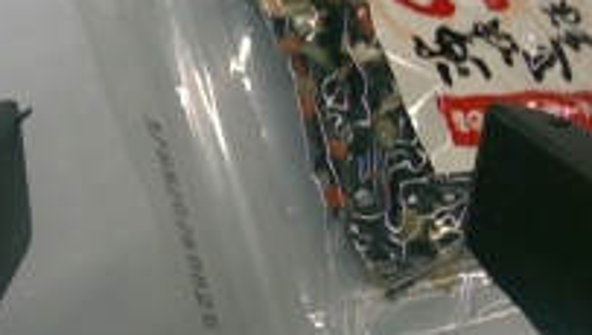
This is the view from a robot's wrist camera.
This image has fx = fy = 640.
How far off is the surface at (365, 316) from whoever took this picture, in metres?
0.142 metres

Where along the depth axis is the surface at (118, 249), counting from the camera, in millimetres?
127 millimetres

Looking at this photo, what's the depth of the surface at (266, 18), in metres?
0.160 metres

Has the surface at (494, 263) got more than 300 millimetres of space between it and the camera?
nope

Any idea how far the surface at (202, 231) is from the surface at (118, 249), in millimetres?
19 millimetres

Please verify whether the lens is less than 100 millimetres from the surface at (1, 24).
nope

